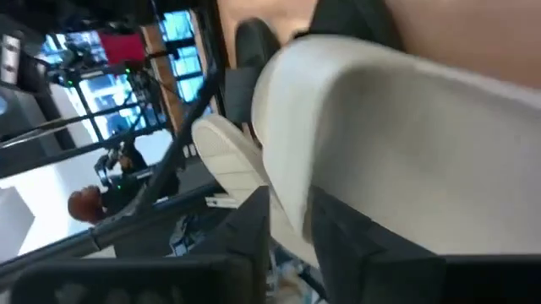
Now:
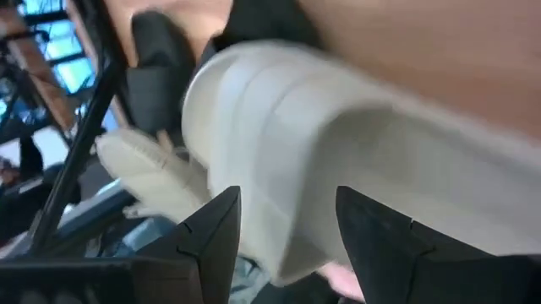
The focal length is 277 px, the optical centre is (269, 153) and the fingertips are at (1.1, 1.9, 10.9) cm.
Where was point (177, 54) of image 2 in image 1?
[267, 55]
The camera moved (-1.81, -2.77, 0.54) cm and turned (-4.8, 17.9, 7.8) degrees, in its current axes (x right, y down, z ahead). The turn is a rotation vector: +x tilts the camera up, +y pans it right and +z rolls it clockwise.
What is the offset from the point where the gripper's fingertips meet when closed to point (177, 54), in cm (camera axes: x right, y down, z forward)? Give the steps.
Same point in image 1: (267, 55)
Lens distortion: small
With the camera's turn undone = (267, 55) rotated by (4.8, -17.9, -7.8) degrees = (159, 28)
Shift in y = 28 - 54 = -26 px
Pixels from centre = 28 - 153 = -125 px
Depth = (focal length * move down - pixels from centre * move ahead) / shift = (277 * (-2.77) - (-125) * 0.54) / (-26) = (-767.29 - (-67.5)) / (-26) = -699.79 / (-26) = 26.9 cm
Right of the camera: about -9.1 cm
Down from the camera: about -9.7 cm
Offset = (right, down, depth) - fingertips = (-9.1, -9.7, 26.9) - (1.1, 1.9, 10.9) = (-10.2, -11.6, 16.0) cm
Would the fingertips close on that exact spot? no
